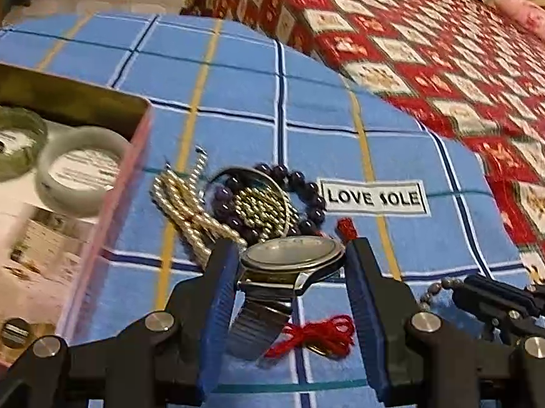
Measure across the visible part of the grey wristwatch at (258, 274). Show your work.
Actual size ≈ 2.2 cm
Edge pixels: (240, 258), (293, 305)
Size in the image = √((293 − 240)² + (305 − 258)²) = 71 px
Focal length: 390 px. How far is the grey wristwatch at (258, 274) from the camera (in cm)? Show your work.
Distance from the camera = focal length × actual size ÷ size in the image = 390 × 2.2 ÷ 71 = 12.1 cm
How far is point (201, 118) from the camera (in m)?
0.327
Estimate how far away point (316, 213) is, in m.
0.277
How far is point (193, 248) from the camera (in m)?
0.224
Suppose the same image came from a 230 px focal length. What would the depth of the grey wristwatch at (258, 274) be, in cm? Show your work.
Distance from the camera = focal length × actual size ÷ size in the image = 230 × 2.2 ÷ 71 = 7.1 cm
